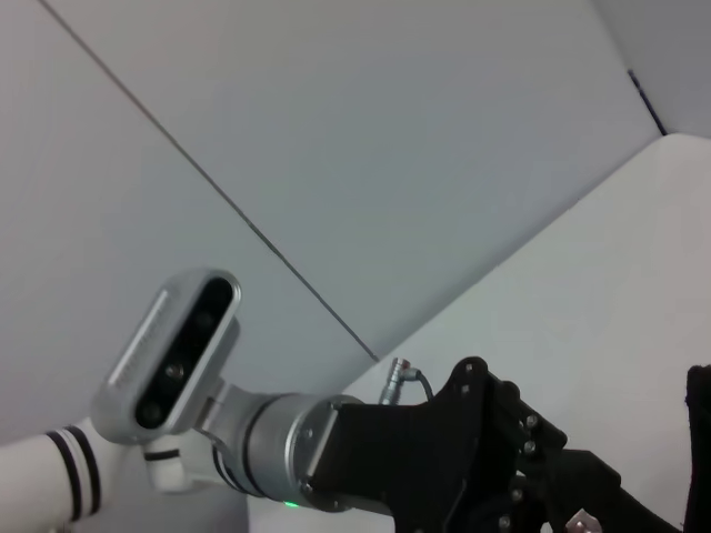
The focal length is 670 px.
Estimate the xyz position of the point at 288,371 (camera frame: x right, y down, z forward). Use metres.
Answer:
(-0.085, 0.117, 0.757)

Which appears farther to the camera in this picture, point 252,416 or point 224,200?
point 224,200

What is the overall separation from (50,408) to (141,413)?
0.472 meters

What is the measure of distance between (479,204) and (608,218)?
0.135 meters

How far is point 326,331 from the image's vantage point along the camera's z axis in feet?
2.466

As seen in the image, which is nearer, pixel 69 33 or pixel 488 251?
pixel 69 33

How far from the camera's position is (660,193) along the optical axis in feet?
2.226

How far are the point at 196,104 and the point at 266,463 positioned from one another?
0.414m

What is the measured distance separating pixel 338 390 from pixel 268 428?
0.448 metres

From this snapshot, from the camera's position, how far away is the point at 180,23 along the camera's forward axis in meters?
0.613

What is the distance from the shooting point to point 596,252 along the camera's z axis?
0.668m

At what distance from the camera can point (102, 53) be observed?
60.8cm

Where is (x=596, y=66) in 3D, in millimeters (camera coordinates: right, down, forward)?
(249, -216, 727)

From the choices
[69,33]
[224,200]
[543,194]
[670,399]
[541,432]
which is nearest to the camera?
[541,432]

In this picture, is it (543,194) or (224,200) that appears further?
(543,194)

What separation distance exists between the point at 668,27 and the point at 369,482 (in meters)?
0.562

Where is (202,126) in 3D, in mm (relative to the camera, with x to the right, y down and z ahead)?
(-154, -136, 647)

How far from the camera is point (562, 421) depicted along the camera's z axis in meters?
0.525

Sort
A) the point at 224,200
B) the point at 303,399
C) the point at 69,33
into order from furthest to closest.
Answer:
the point at 224,200
the point at 69,33
the point at 303,399

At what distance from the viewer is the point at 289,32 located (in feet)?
2.091

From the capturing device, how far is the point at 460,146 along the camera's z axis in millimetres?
720

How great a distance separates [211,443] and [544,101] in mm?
529

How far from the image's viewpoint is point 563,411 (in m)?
0.533
